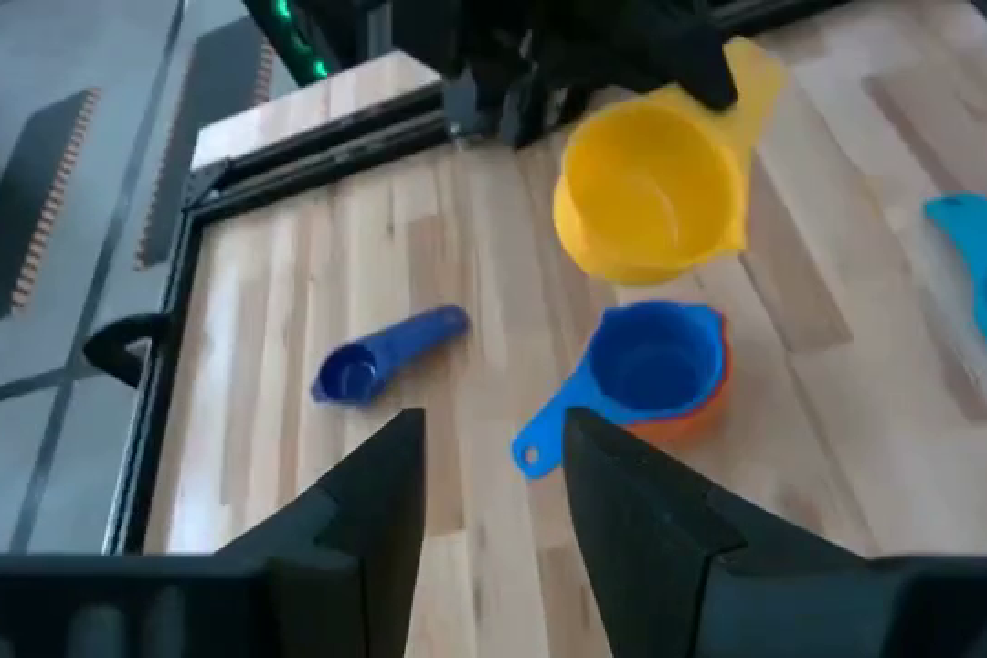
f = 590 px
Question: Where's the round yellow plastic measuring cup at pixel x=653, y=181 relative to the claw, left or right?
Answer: Right

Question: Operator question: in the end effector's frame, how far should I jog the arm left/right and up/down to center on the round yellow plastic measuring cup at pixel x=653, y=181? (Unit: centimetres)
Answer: Right by 7.4 cm, up by 3.1 cm

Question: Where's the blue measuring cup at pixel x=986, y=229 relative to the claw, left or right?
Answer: Right

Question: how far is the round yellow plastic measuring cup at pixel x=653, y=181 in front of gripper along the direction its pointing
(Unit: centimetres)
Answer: 15.4 cm

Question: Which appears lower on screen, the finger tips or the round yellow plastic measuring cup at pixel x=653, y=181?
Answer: The finger tips

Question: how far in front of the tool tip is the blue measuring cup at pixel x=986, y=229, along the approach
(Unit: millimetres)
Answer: 258 mm

